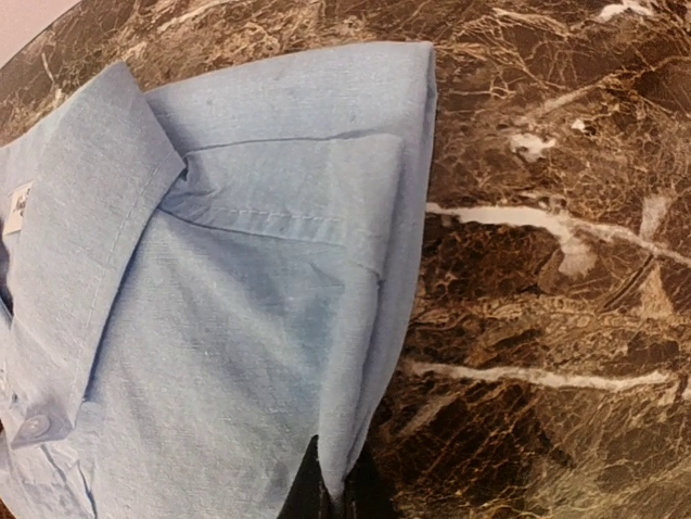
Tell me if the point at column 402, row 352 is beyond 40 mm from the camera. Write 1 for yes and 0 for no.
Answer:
1
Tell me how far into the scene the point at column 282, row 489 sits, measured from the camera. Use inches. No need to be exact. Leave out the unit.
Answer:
4
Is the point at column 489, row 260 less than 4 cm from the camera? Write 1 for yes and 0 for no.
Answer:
0
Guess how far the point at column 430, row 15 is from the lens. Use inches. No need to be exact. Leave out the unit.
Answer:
4
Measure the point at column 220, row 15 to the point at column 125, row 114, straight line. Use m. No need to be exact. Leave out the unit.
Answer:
0.07
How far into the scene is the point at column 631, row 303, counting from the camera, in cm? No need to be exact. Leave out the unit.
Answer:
8
